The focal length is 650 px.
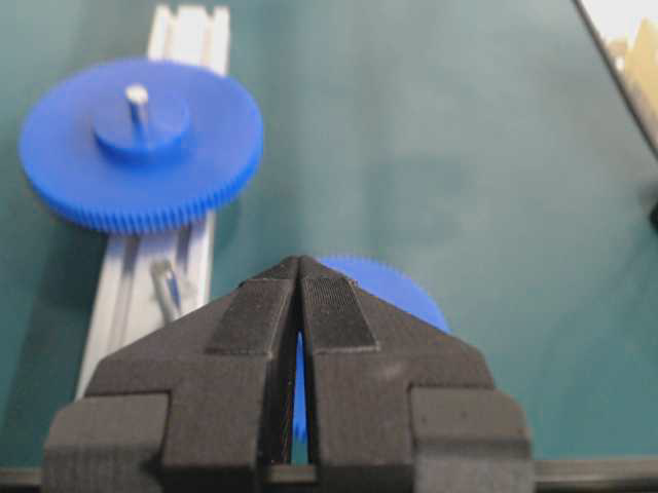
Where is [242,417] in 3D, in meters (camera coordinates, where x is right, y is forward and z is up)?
(-0.010, 0.089, -0.024)

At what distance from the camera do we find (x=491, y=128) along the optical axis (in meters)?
0.524

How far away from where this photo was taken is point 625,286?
17.17 inches

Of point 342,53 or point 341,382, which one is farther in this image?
point 342,53

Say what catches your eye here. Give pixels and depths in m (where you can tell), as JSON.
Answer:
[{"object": "shaft", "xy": [166, 289], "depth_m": 0.366}, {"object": "wider blue gear", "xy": [139, 144]}]

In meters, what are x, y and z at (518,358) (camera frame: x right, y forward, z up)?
(0.122, 0.398, -0.071)

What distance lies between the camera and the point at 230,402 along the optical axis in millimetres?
91

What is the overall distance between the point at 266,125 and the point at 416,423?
1.454ft

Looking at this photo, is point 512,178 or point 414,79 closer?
point 512,178

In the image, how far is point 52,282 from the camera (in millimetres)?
408

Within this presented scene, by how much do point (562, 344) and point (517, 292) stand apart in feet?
0.144

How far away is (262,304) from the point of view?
123mm

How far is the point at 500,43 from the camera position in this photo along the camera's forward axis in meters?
0.598

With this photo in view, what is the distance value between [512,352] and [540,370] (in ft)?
0.062

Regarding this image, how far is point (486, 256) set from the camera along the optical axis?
1.459 ft

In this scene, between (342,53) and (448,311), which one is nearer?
(448,311)

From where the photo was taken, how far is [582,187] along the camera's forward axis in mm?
490

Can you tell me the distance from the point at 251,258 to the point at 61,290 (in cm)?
12.0
